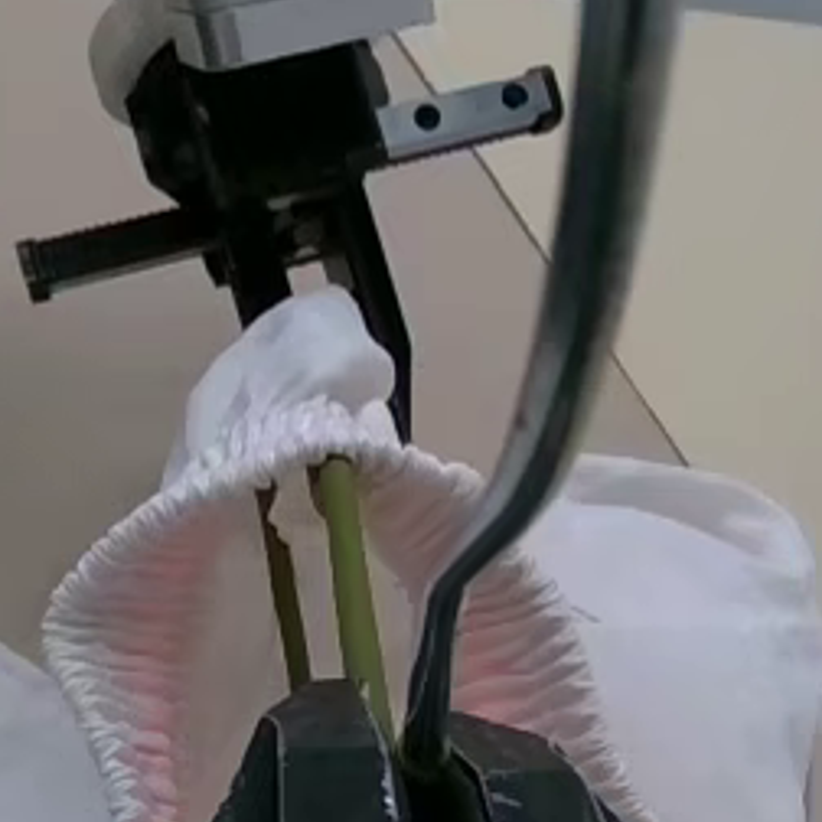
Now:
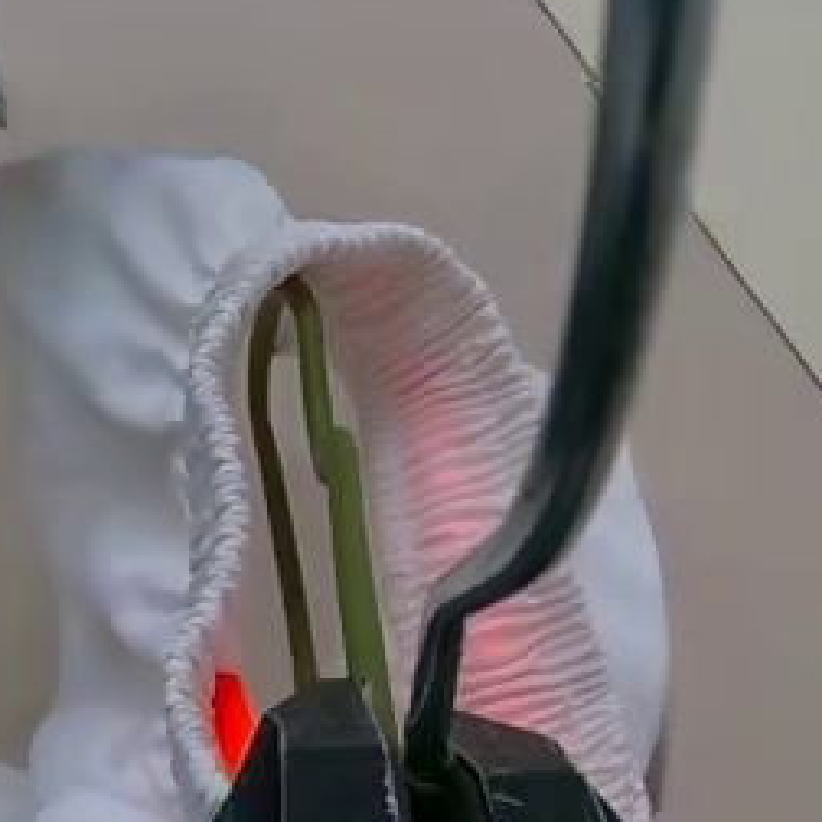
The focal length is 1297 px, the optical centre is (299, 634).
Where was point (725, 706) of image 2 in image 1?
out of view
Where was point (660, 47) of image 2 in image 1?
on the gripper
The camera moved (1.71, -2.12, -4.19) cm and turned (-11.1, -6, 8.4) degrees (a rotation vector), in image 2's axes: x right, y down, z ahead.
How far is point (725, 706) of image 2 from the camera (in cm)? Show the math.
Same point in image 1: out of view, so can't triangulate
Depth: about 33.2 cm
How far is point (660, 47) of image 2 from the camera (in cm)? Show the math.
Same point in image 1: it moves with the camera, so can't triangulate
Depth: about 6.4 cm
